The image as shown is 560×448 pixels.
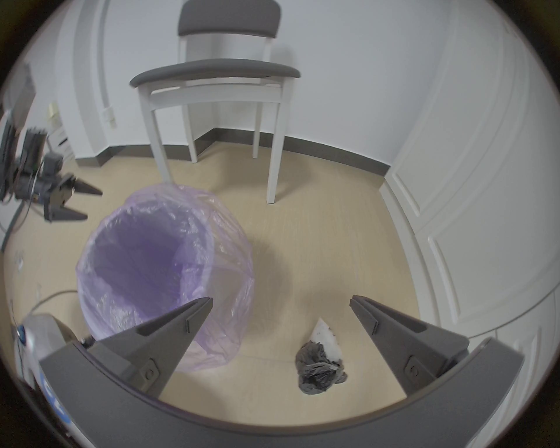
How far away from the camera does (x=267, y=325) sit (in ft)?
1.061

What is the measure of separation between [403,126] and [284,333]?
1.133 m

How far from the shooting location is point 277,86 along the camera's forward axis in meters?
0.284

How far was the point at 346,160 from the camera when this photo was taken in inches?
34.78

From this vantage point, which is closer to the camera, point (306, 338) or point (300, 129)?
point (306, 338)

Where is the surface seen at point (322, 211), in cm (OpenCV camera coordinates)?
(17.3, -5.1, 59.4)

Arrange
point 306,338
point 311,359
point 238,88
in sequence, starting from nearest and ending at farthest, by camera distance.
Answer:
point 311,359 → point 238,88 → point 306,338

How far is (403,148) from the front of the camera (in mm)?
554

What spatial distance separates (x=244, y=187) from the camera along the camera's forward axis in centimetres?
62.1

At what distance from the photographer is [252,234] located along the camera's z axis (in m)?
0.481

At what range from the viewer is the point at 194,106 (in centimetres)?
56.1

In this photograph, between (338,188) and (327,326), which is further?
(338,188)

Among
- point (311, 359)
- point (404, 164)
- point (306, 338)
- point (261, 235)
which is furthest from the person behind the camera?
point (404, 164)

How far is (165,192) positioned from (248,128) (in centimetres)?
81.3

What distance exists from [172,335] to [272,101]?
1.406 feet

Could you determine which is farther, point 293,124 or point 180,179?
point 293,124

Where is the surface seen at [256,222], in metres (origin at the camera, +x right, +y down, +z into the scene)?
(-0.079, -0.007, 0.516)

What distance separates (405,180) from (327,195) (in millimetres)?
374

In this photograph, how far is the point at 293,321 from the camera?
33.5 centimetres

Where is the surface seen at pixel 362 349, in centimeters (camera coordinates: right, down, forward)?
(22.0, 33.0, 29.6)

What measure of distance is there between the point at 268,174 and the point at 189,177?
0.377 metres

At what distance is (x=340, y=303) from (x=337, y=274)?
89 mm

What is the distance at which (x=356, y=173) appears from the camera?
858 millimetres
